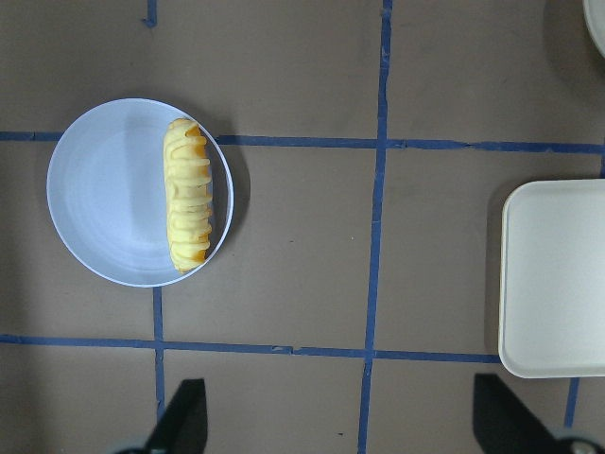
Please report the distance between the lens and pixel (x=211, y=160). Round it.
Around 19 in.
What is the distance between the camera and pixel (x=527, y=330)? Round it.
Around 19 in.
What's the camera's distance to pixel (x=473, y=192)? Round it.
Around 19 in.
Looking at this photo, what's the depth of pixel (x=426, y=333)? Round it.
Around 20 in.
Find the distance between pixel (x=264, y=32) and the camera. Round it.
Around 18 in.
Can you estimate how far pixel (x=426, y=333) is from pixel (x=527, y=330)? Round it.
Around 4 in.
